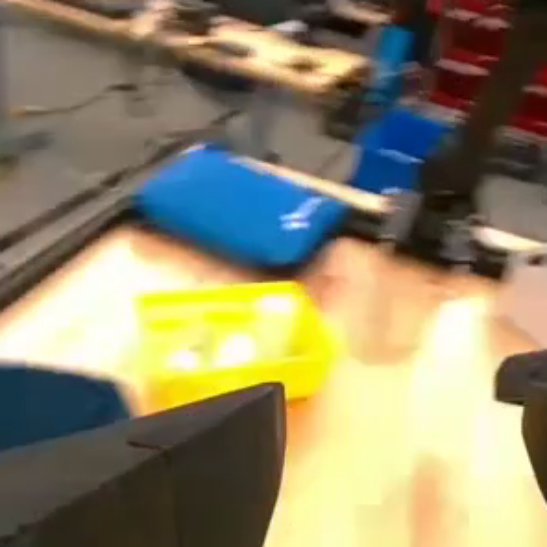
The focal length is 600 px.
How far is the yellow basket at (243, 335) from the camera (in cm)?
49.8
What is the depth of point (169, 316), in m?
0.518
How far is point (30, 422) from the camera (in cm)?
30.2
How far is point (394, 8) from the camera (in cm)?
349.4
